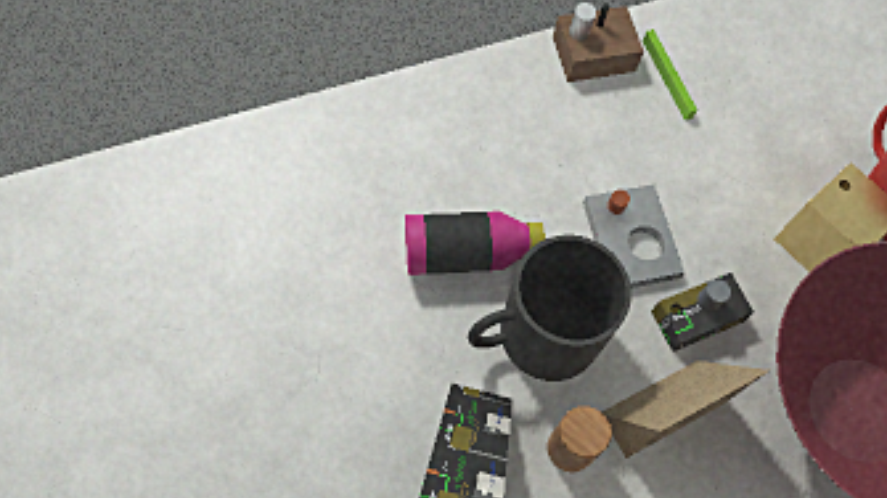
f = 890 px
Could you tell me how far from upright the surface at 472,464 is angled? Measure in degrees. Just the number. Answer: 38
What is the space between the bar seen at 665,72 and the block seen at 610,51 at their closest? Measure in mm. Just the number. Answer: 19
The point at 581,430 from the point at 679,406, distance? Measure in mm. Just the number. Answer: 79
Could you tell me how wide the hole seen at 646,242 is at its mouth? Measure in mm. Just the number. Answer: 35
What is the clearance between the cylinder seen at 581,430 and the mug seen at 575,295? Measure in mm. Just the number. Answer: 38
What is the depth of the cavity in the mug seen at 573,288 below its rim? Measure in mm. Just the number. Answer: 100
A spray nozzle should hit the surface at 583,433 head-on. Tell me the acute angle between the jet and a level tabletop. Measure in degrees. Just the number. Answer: 90
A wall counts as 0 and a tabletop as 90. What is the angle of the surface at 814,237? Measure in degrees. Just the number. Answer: 0
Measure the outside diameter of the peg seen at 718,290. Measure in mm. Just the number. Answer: 21
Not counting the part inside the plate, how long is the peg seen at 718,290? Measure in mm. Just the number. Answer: 26
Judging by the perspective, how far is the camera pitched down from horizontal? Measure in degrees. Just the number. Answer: 65
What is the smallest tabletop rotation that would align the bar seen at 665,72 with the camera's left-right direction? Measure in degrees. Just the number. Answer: 69
